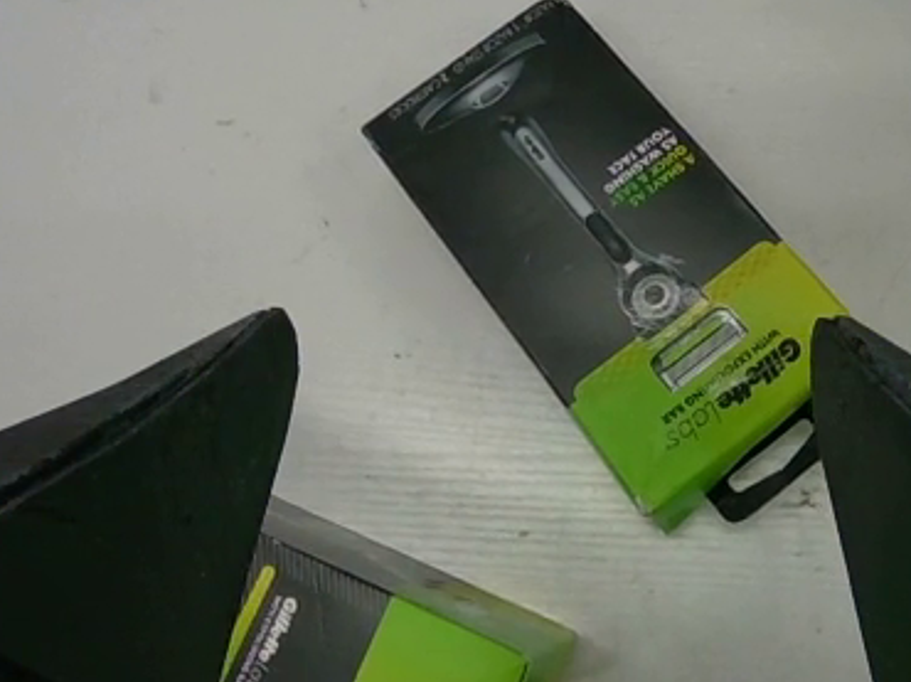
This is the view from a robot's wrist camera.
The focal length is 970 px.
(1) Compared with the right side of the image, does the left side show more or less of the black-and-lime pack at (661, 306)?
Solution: less
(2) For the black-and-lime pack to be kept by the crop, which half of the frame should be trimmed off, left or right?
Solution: left
